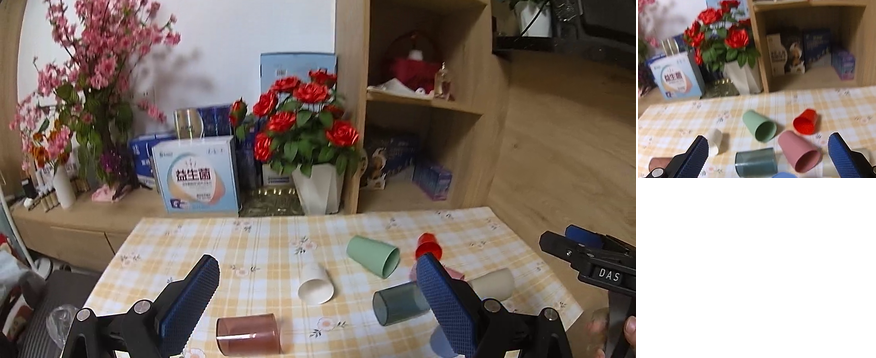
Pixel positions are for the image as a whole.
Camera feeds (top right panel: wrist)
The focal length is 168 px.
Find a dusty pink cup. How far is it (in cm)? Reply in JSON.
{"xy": [798, 154], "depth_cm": 34.4}
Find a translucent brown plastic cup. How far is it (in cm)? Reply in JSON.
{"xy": [659, 163], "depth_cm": 36.1}
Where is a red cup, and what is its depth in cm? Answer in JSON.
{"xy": [806, 122], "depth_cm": 49.6}
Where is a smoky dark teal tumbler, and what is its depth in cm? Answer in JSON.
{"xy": [756, 162], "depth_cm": 35.2}
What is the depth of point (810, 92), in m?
0.67
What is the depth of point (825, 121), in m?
0.51
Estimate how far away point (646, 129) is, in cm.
60.9
